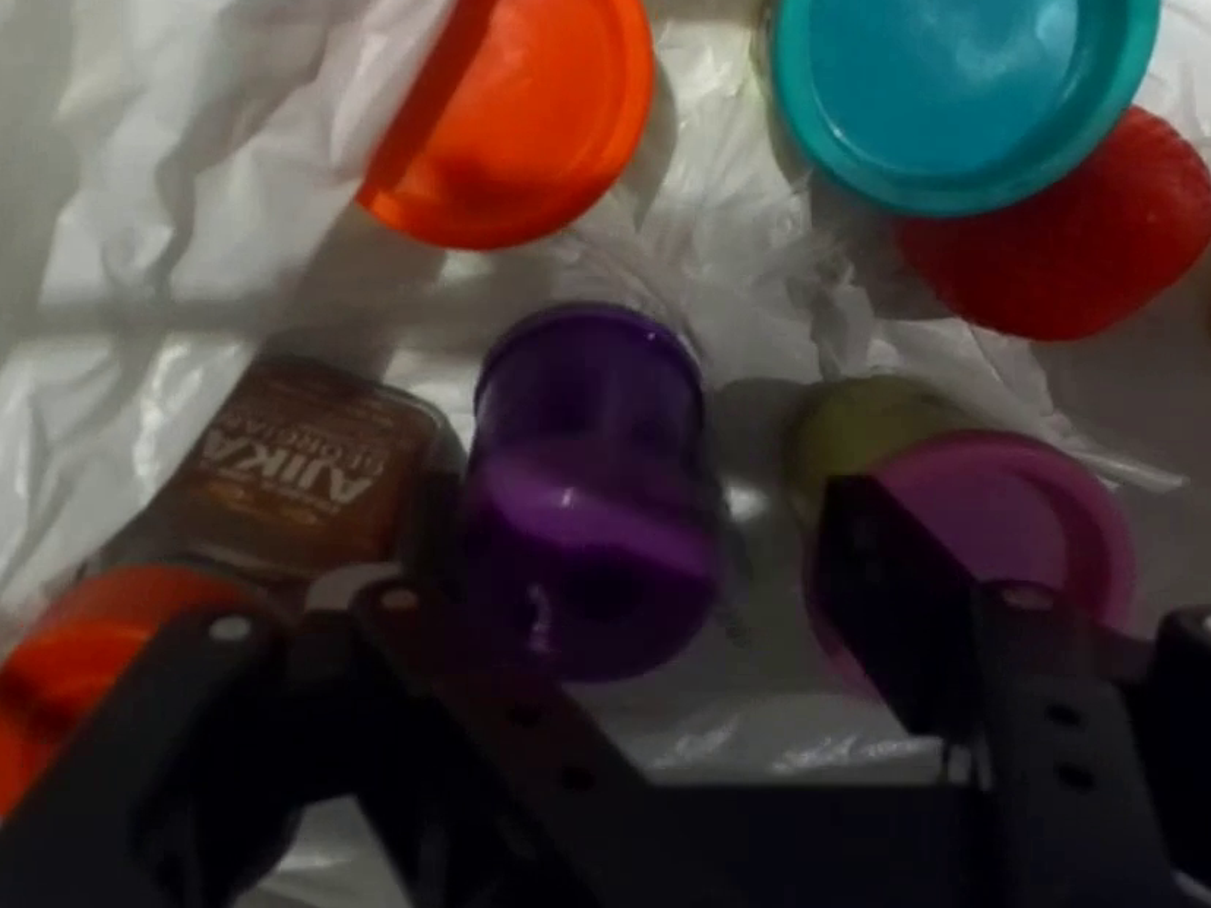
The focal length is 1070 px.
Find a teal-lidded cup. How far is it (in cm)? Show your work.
Location: (961, 21)
Edge pixels: (770, 35), (1156, 35)
Apparent span = 1156 − 770 = 386 px
Actual span ≈ 5.1 cm
Depth = focal length × actual span / apparent span = 1070 × 5.1 / 386 = 14.1 cm
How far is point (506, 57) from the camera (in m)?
0.15
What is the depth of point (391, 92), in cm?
14.3
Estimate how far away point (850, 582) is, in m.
0.15
